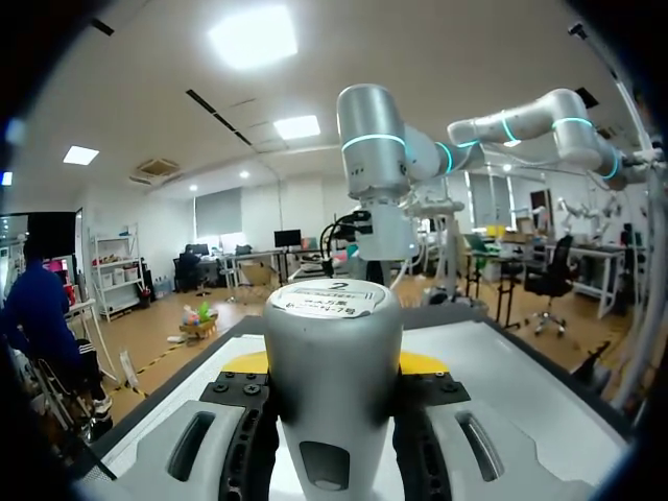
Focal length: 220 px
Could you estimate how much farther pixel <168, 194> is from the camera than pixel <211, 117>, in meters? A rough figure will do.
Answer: About 2.1 metres
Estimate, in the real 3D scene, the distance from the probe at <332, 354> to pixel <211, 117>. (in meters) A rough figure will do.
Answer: About 3.1 metres
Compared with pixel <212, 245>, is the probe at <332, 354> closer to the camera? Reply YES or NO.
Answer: YES
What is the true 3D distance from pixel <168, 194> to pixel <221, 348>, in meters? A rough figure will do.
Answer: About 5.7 metres
